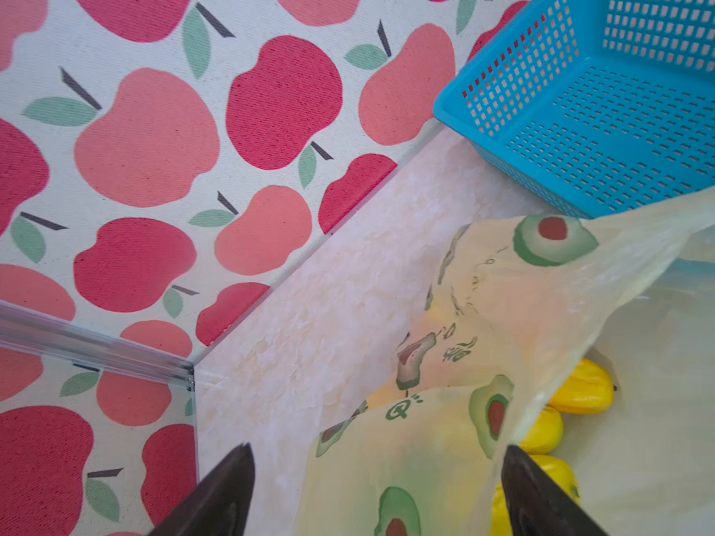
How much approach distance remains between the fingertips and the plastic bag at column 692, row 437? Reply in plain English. The plastic bag is 4.1 inches ahead.
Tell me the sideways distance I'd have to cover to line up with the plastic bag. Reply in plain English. 9.6 inches right to line up with the plastic bag.
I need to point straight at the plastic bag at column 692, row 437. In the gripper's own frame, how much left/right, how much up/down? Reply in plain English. Aligning the claw with the plastic bag at column 692, row 437 in gripper coordinates takes 9.6 inches right and 4.9 inches down.
